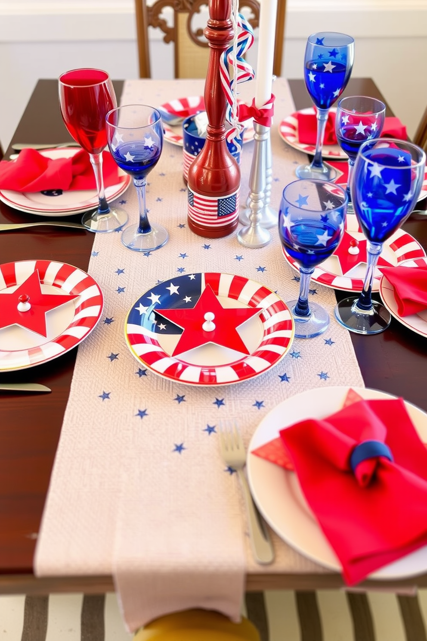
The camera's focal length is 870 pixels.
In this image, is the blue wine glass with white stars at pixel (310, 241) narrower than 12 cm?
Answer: yes
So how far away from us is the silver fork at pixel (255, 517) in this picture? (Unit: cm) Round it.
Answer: around 91 cm
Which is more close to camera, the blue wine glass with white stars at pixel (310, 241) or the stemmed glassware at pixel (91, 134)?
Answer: the blue wine glass with white stars
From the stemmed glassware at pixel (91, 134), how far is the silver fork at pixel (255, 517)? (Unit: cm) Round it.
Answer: around 62 cm
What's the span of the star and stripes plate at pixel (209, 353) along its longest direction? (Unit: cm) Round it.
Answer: around 21 cm
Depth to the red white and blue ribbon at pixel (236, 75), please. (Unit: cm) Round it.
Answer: around 117 cm
